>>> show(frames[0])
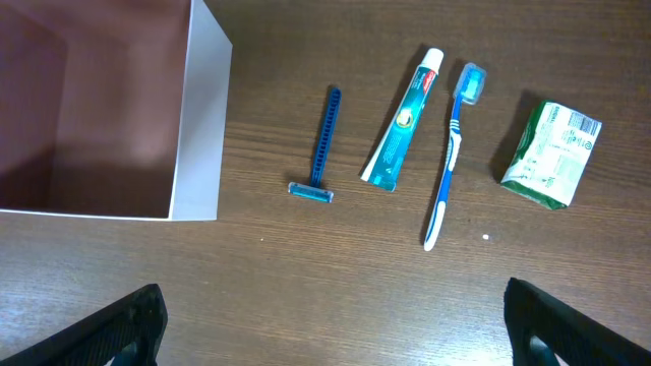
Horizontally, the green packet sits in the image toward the right.
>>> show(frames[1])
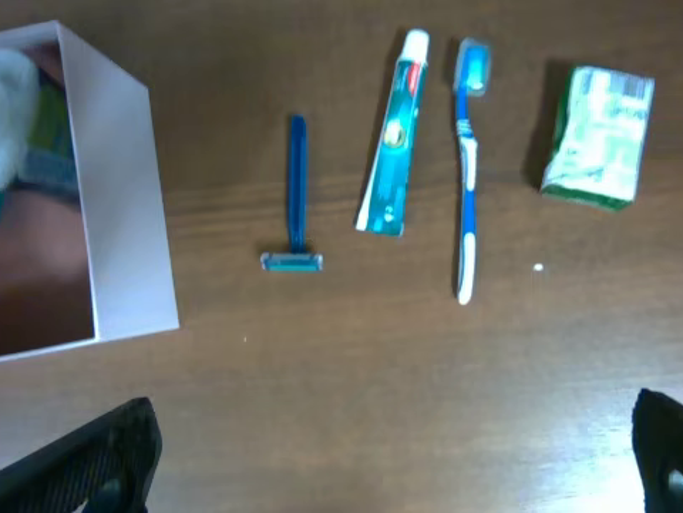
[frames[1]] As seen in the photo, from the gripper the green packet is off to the right.
